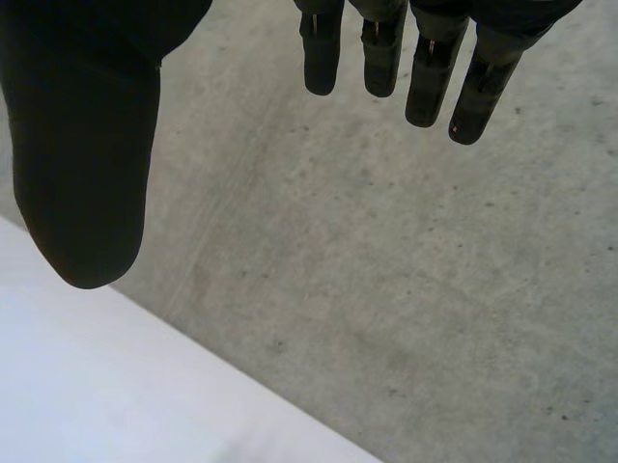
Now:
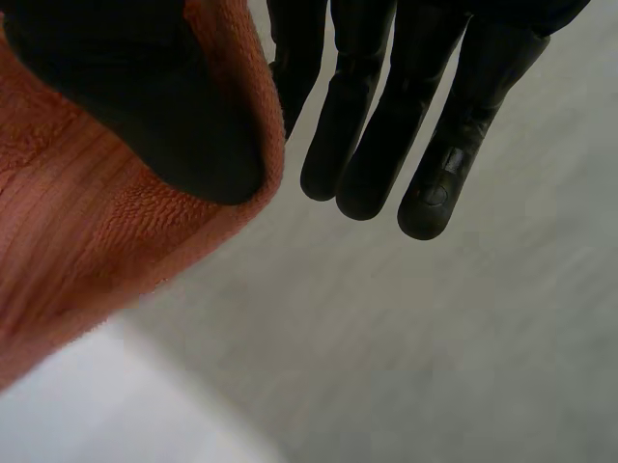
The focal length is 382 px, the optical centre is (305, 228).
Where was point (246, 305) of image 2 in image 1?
[411, 380]
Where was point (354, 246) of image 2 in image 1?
[503, 300]
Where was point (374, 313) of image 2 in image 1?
[543, 364]
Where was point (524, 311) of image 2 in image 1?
out of view
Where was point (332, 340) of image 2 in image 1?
[507, 400]
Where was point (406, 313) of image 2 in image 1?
[578, 356]
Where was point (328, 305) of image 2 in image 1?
[493, 364]
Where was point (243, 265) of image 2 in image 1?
[399, 342]
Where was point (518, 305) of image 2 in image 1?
out of view
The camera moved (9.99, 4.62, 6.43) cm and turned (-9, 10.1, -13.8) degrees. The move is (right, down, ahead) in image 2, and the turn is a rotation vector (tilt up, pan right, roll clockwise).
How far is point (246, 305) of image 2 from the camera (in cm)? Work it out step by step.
Match in image 1: (411, 380)
Lens distortion: small
Without the rotation = (411, 380) rotated by (9, -10.1, 13.8) degrees = (309, 323)
Parallax in x = 309 - 246 = 63 px
Pixels from centre = 309 - 305 = 4 px
Depth = (focal length * move right - pixels from centre * move ahead) / parallax = (382 * 9.99 - 4 * 6.43) / 63 = (3816.18 - 25.72) / 63 = 3790.46 / 63 = 60.2 cm
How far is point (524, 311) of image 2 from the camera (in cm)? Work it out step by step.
Match in image 1: out of view, so can't triangulate
Estimated depth: about 57.5 cm
